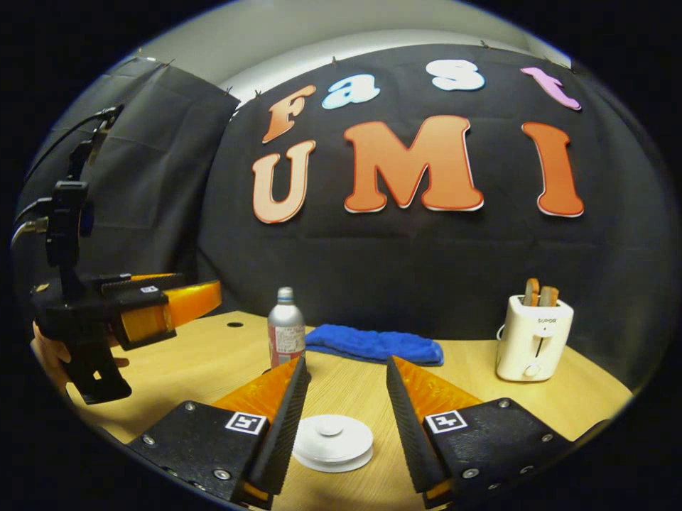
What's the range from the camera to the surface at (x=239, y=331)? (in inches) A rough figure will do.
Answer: 24 in.
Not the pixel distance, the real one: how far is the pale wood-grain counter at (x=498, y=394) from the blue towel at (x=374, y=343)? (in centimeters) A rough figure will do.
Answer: 31 cm.
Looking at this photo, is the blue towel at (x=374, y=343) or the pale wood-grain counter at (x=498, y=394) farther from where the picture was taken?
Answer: The blue towel.
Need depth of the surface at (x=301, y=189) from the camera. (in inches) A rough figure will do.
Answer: 28 in.
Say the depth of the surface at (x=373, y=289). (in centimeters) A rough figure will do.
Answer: 60 cm.
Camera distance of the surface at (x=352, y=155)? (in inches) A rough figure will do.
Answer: 24 in.
